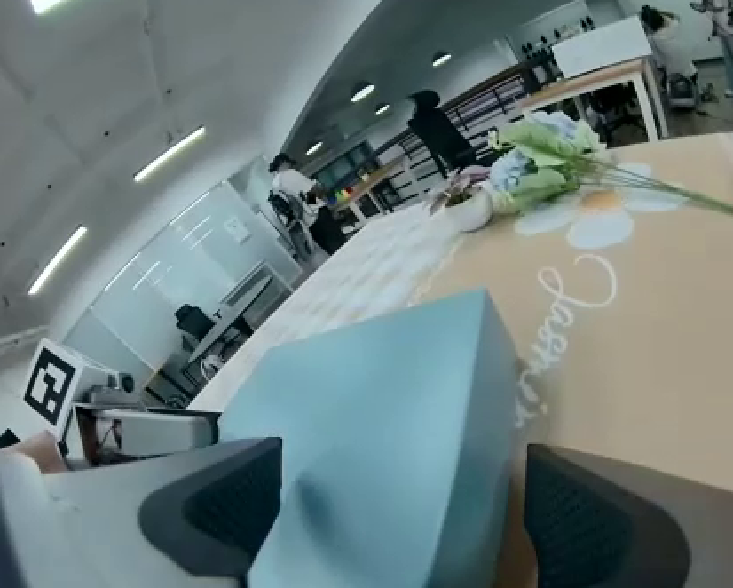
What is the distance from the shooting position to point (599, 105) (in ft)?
5.840

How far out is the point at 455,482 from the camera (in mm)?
71

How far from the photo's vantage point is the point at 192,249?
4.549 metres

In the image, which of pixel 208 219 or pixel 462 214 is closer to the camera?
pixel 462 214

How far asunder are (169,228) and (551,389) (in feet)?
18.843

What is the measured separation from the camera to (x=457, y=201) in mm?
312

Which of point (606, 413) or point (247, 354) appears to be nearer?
point (606, 413)

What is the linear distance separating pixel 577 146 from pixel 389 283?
290 millimetres

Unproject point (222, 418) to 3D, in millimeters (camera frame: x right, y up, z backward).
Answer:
(-133, -110, -217)

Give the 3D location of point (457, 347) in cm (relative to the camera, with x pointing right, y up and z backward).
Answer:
(4.1, -2.4, -11.5)

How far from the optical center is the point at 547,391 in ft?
0.397

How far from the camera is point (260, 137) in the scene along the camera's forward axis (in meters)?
4.873

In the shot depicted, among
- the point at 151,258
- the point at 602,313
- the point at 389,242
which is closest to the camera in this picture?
the point at 602,313

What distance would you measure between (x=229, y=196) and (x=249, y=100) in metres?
1.771

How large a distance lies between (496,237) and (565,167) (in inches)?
4.20

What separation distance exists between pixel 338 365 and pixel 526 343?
0.406ft

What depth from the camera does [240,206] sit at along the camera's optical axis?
492.7 cm

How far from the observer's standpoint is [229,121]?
4540mm

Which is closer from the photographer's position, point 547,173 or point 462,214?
point 547,173

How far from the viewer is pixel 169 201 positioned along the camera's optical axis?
428.5 cm

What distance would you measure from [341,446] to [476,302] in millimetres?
96

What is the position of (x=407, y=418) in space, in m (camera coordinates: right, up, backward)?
(0.016, -0.051, -0.102)

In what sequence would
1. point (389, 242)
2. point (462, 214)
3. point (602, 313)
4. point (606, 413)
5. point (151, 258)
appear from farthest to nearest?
1. point (151, 258)
2. point (389, 242)
3. point (462, 214)
4. point (602, 313)
5. point (606, 413)
